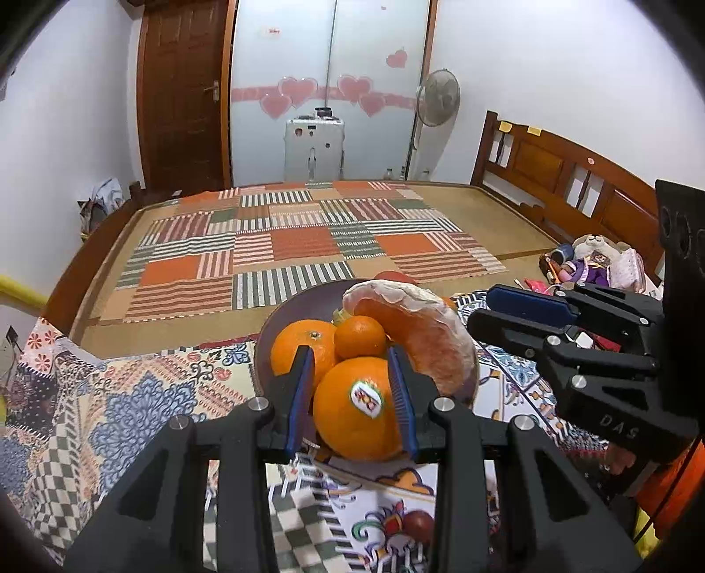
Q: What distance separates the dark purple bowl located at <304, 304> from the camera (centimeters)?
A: It's roughly 27.5 centimeters from the lens.
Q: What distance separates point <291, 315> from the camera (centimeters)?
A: It's roughly 26.1 centimeters from the lens.
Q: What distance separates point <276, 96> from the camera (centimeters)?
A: It's roughly 152.1 centimeters from the lens.
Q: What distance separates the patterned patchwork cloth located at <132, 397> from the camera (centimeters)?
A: It's roughly 17.8 centimeters from the lens.
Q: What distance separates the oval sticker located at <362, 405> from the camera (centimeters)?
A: It's roughly 13.3 centimeters from the lens.
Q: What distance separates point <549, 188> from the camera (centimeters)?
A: It's roughly 105.8 centimeters from the lens.
